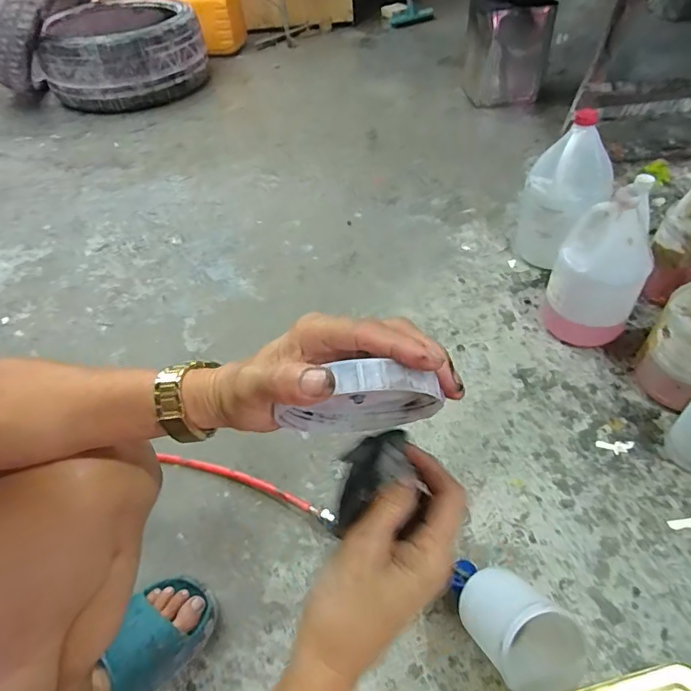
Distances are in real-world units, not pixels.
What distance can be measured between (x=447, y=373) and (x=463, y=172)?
128.3 centimetres

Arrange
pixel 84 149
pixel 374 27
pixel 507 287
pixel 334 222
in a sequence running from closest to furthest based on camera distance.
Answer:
pixel 507 287 < pixel 334 222 < pixel 84 149 < pixel 374 27

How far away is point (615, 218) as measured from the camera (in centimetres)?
76.0

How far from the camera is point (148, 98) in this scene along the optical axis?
1.792 meters

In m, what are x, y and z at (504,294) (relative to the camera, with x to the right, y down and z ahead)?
(0.348, -0.112, 1.045)

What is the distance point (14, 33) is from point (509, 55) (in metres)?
1.645

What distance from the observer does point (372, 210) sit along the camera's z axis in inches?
50.06

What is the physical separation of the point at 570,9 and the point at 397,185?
1681 millimetres

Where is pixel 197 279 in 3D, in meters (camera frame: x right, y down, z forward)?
(-0.355, -0.160, 1.148)

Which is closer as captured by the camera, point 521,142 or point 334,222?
point 334,222

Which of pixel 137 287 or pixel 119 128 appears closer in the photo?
pixel 137 287

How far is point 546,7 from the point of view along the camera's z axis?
1.441m

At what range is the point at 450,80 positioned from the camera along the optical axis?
73.73 inches

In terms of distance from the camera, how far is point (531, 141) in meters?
1.456

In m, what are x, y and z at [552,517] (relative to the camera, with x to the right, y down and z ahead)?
(0.305, 0.253, 0.705)

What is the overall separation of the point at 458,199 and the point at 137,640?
46.85 inches

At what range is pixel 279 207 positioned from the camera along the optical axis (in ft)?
4.331

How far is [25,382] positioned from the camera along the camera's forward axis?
320 mm

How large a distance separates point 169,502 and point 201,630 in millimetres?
211

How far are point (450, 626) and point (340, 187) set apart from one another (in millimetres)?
1105

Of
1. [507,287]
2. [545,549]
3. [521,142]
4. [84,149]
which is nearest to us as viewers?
[545,549]

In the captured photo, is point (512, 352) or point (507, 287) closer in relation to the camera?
point (512, 352)

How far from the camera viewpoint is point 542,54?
157.6cm
